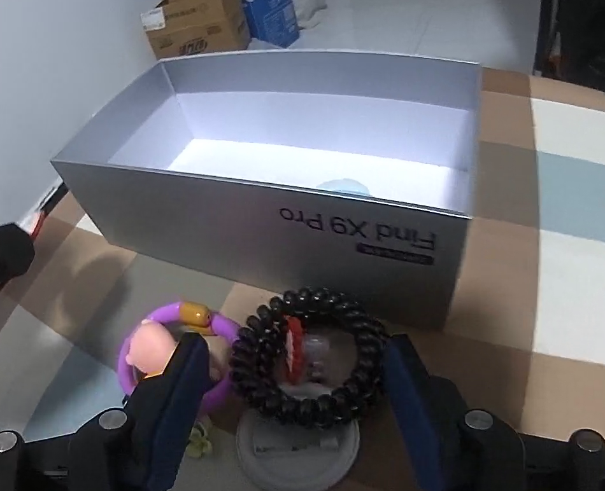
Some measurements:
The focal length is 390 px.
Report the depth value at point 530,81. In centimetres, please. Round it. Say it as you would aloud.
Twenty-four centimetres
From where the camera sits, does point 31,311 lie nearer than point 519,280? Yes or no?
No
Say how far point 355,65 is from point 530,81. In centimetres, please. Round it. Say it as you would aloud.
Sixteen centimetres
